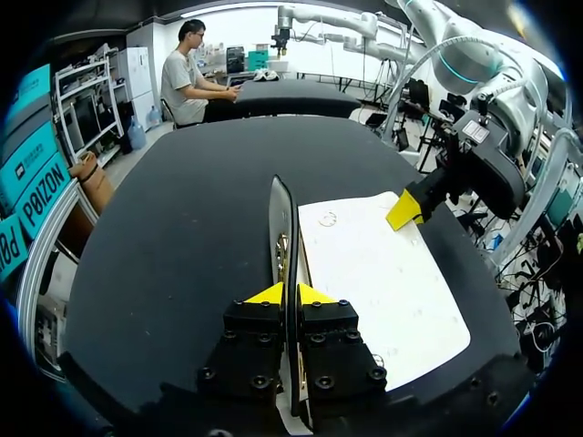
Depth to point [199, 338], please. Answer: 14.1 centimeters.
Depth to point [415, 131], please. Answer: 314.2 centimeters.
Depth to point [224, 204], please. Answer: 27.1 centimeters.
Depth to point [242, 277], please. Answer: 19.3 centimeters.
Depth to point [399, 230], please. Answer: 18.1 centimeters.
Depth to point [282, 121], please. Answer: 54.0 centimeters.
